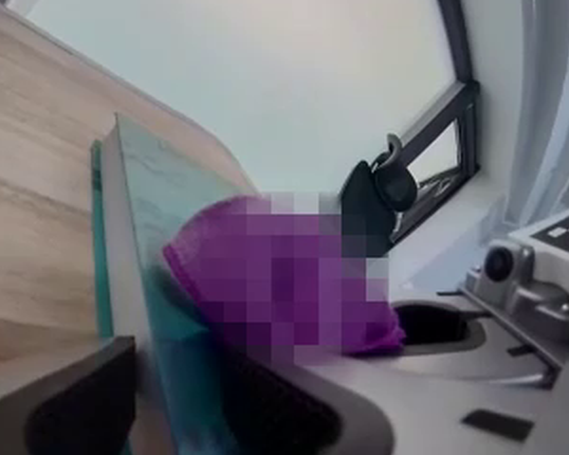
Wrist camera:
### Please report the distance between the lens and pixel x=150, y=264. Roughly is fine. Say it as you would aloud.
Eleven centimetres.

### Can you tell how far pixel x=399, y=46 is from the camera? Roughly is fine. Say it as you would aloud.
One hundred six centimetres.

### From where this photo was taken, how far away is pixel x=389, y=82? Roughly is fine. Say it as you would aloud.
One hundred seventeen centimetres.

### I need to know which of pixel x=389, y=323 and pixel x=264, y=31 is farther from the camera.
Pixel x=264, y=31.

